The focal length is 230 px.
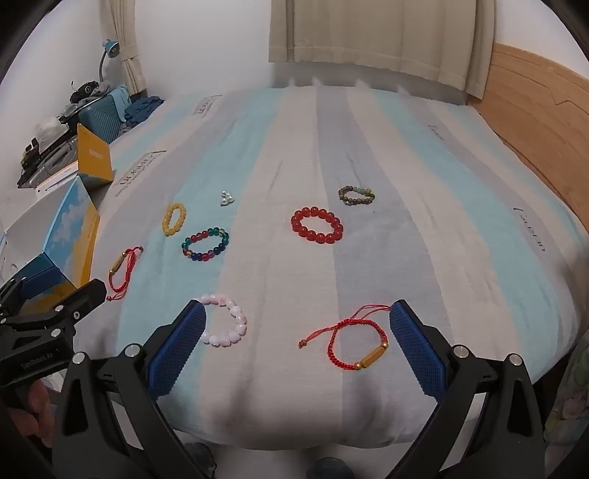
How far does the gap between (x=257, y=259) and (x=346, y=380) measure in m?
0.184

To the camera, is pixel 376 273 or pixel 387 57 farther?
pixel 387 57

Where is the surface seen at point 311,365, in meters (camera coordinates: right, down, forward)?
(0.010, 0.126, 0.203)

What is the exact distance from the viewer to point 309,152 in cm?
51.5

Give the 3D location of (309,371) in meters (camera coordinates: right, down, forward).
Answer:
(0.008, 0.130, 0.198)

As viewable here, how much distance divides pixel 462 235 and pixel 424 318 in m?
0.188

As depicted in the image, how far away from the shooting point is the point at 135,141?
27.22 inches

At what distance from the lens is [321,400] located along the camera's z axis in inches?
6.99

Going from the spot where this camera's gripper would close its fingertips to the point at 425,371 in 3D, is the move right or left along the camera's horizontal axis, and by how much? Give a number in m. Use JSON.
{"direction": "right", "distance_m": 0.047}

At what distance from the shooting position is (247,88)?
1034 mm

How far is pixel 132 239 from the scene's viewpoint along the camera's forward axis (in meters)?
0.313

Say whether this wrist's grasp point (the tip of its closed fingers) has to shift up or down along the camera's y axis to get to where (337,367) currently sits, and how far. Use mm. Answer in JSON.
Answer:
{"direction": "down", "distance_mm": 92}

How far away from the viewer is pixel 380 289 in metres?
0.261

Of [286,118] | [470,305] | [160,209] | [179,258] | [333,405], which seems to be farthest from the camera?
[286,118]

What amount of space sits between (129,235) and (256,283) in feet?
0.863

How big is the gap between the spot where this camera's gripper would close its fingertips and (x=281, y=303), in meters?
0.130

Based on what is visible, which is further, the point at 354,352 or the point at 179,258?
the point at 179,258

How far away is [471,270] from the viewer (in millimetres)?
271

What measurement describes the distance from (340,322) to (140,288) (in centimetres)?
27.0

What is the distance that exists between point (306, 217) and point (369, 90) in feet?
3.366

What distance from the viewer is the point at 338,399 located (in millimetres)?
177

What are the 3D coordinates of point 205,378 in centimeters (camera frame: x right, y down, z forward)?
(-9.9, 14.4, 18.8)

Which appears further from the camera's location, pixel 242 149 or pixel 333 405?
pixel 242 149

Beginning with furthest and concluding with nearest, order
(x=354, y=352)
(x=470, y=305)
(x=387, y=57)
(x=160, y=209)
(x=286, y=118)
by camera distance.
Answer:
(x=387, y=57)
(x=286, y=118)
(x=160, y=209)
(x=470, y=305)
(x=354, y=352)

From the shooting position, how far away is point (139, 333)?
0.213m

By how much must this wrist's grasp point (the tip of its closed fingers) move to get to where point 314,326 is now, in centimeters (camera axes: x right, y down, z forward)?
(1.4, 5.7, 10.3)

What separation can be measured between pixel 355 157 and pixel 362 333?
40.5 cm
